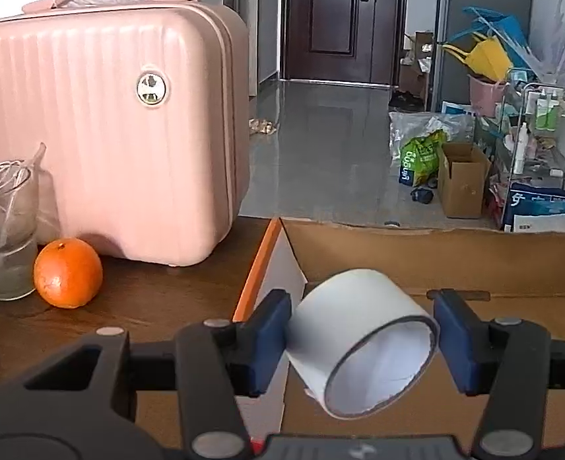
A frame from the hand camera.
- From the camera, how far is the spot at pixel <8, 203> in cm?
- Maybe 40.8 cm.
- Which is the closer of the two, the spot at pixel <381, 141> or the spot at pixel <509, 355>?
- It's the spot at pixel <509, 355>.
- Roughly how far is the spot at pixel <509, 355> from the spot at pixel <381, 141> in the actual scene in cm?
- Just about 322.9 cm.
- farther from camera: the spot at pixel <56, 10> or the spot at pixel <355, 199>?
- I'd go with the spot at pixel <355, 199>.
